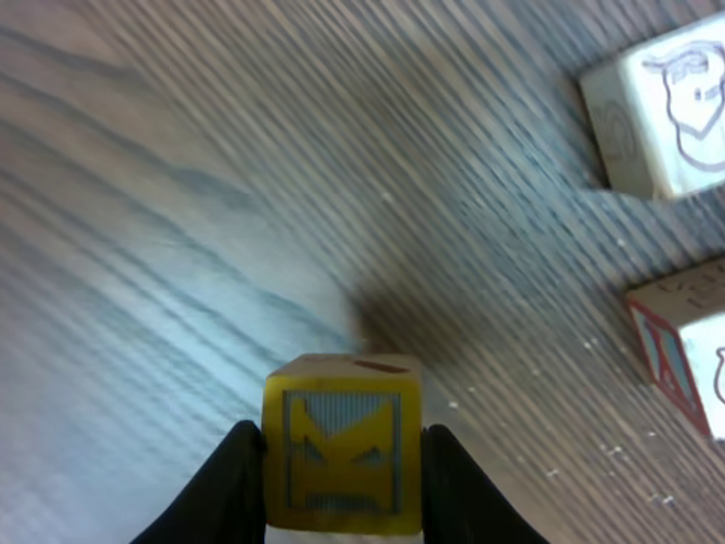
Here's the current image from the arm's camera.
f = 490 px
- The spot at pixel [568, 37] further away than the spot at pixel [289, 306]?
(a) Yes
(b) No
- b
- The spot at pixel [698, 162] — depth?
(a) 95 mm
(b) 61 mm
- a
- please estimate depth for the spot at pixel [612, 86]
(a) 49 mm
(b) 101 mm
- b
- the spot at pixel [207, 419] vs the spot at pixel [180, 68], which is further away
(a) the spot at pixel [180, 68]
(b) the spot at pixel [207, 419]
- b
- Could you estimate how far the spot at pixel [434, 102] is from the camera?
(a) 210 mm
(b) 127 mm
- b
- The spot at pixel [207, 419] is how far from the spot at pixel [180, 68]?
(a) 105 mm
(b) 61 mm
(c) 21 mm
(d) 36 mm
- a
